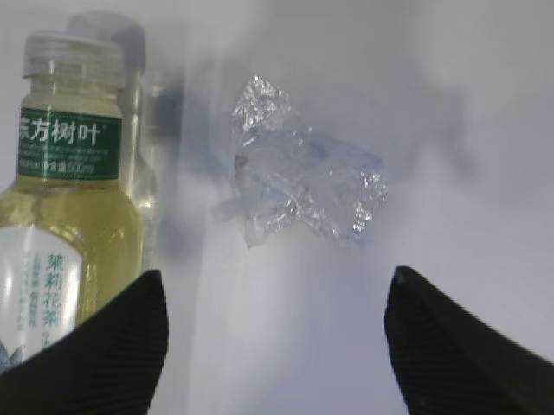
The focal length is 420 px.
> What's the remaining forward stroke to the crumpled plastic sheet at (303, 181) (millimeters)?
~96 mm.
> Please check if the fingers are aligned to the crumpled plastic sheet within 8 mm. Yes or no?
No.
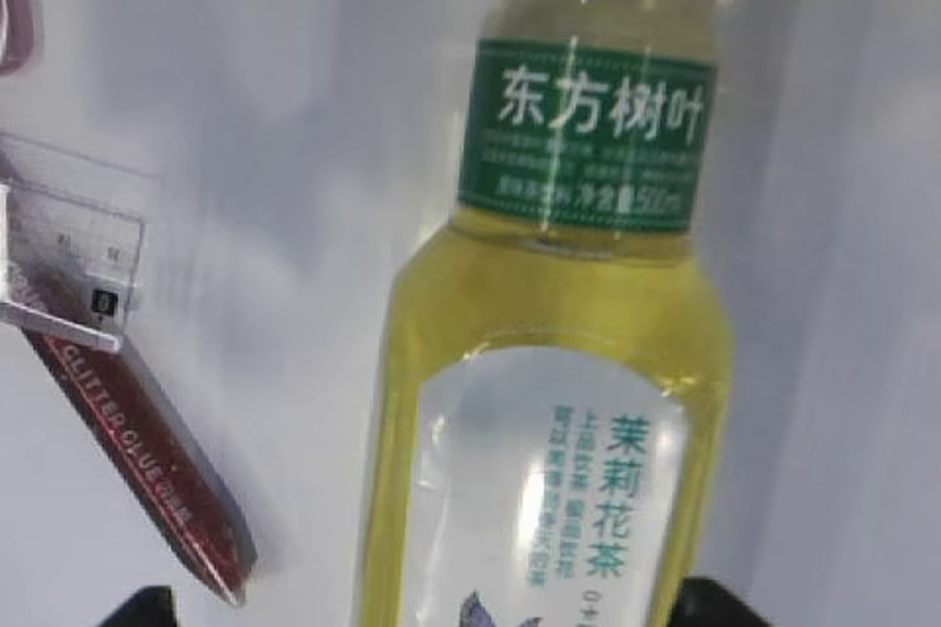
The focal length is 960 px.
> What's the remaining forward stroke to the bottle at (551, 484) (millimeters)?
~34 mm.
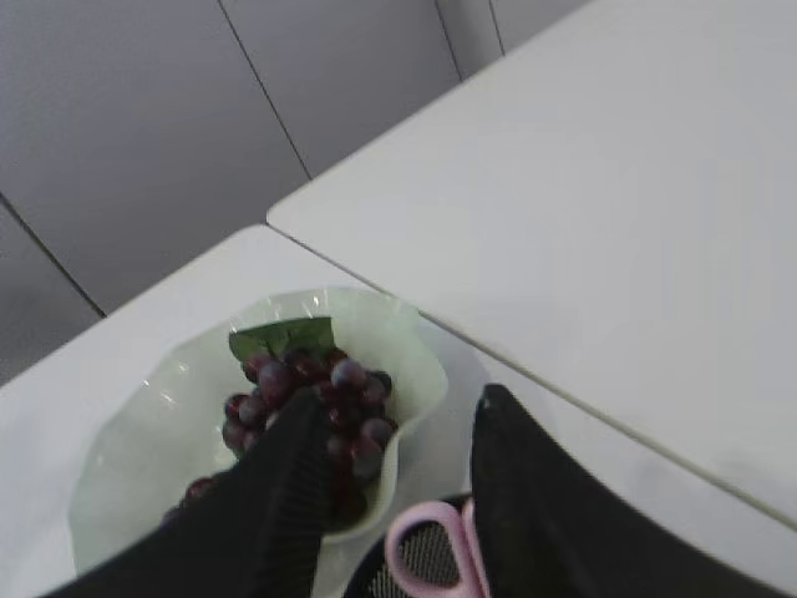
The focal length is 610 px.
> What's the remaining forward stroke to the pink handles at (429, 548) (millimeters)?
~36 mm.
